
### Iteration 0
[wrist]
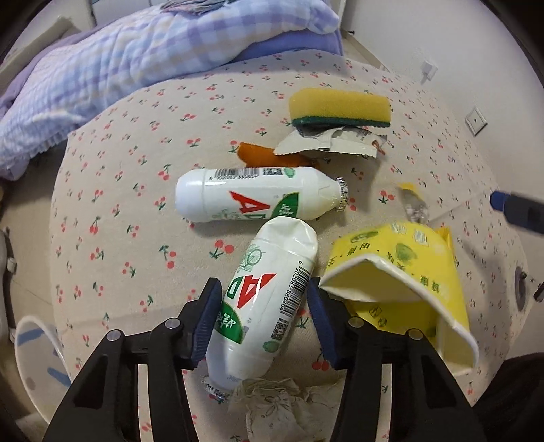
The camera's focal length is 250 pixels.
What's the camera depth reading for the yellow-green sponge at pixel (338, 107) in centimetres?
Approx. 14.3 cm

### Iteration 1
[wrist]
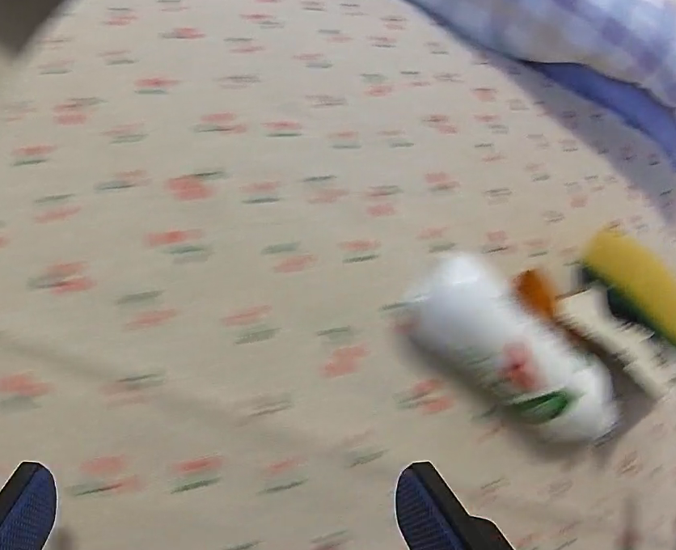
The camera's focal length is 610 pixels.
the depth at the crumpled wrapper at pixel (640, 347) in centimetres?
Approx. 21.1 cm
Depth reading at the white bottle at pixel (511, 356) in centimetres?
Approx. 18.6 cm
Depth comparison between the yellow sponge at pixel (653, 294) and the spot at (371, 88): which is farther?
The spot at (371, 88)
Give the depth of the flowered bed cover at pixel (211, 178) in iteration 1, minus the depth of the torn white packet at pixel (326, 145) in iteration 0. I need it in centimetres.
6.8 cm

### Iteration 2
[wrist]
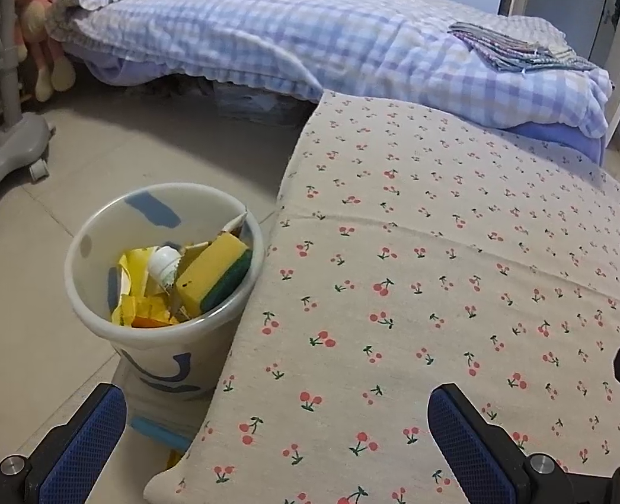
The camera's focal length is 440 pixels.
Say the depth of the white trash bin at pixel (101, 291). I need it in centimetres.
Approx. 34.3 cm
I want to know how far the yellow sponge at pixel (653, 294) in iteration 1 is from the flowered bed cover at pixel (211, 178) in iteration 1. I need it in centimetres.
Approx. 22.2 cm
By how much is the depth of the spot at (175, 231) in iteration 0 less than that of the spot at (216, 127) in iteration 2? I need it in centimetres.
90.1 cm
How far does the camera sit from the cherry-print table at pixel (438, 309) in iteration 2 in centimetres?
Approx. 26.7 cm
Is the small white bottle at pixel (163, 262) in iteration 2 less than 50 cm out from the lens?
Yep
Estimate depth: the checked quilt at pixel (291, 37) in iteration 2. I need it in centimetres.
Approx. 64.3 cm
